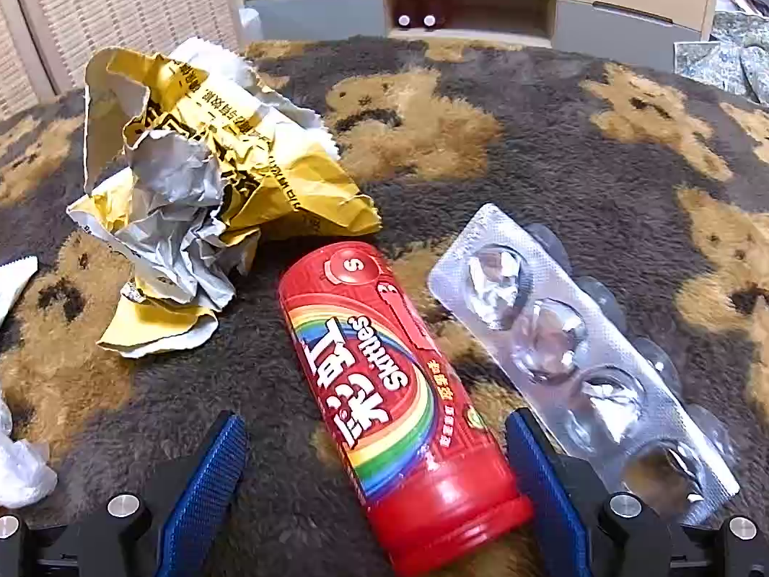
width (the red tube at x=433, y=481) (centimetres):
3.3
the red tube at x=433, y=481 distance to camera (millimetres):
87
